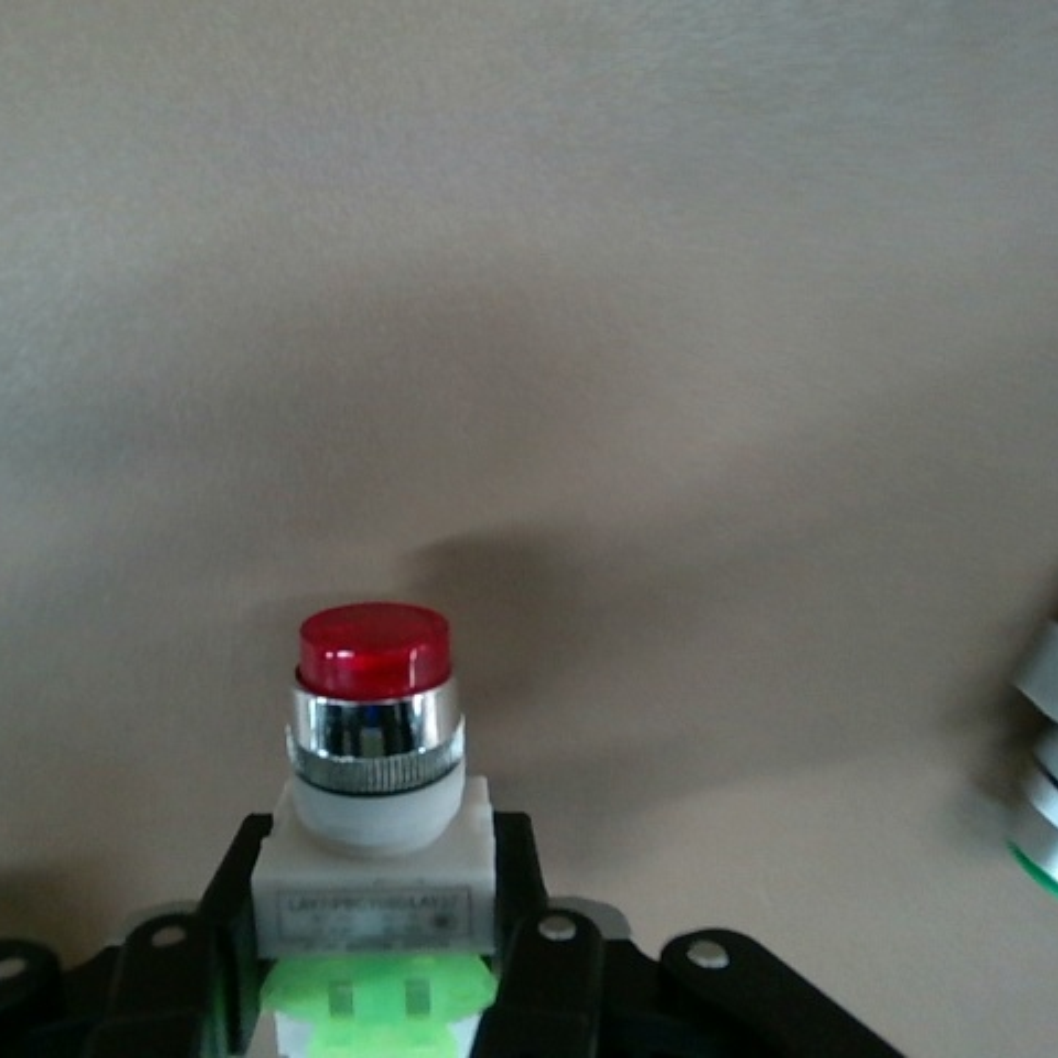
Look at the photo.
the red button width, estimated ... 2.3 centimeters.
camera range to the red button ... 12.9 centimeters.
